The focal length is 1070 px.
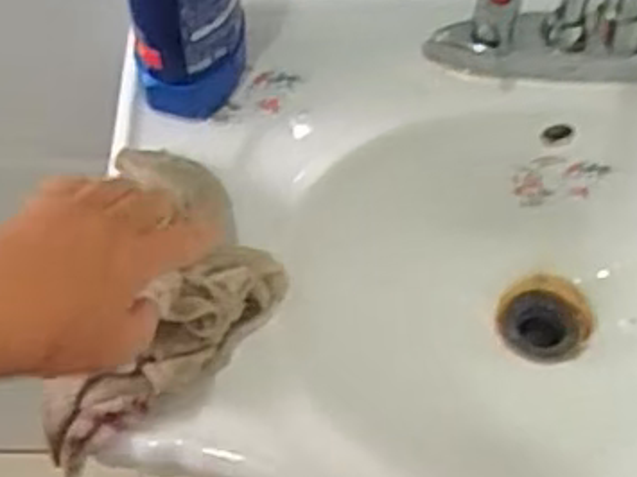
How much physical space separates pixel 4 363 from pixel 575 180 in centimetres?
47.1

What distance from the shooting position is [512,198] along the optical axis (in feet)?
2.633

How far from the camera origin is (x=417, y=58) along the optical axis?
2.487 ft

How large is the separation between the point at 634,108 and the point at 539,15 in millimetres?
93

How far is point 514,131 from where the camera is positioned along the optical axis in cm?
75.0

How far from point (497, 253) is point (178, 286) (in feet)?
1.013

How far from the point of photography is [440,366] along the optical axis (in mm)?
794

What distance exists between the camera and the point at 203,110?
0.714m

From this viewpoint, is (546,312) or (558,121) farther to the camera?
(546,312)

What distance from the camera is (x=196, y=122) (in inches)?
28.48

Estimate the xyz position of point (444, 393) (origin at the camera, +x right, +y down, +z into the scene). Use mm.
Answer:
(91, 112, 788)

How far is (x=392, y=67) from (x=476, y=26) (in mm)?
66

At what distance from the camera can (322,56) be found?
0.759m

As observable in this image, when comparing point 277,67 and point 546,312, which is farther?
point 546,312

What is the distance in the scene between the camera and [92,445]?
0.604 m

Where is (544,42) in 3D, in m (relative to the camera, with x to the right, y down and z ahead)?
(0.160, -0.139, 0.747)

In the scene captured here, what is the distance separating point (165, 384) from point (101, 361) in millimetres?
129

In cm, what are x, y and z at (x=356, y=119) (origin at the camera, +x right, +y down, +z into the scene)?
(2.6, -8.2, 73.4)

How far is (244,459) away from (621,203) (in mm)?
350

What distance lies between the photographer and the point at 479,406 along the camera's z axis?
0.790m

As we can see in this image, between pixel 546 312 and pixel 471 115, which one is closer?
pixel 471 115
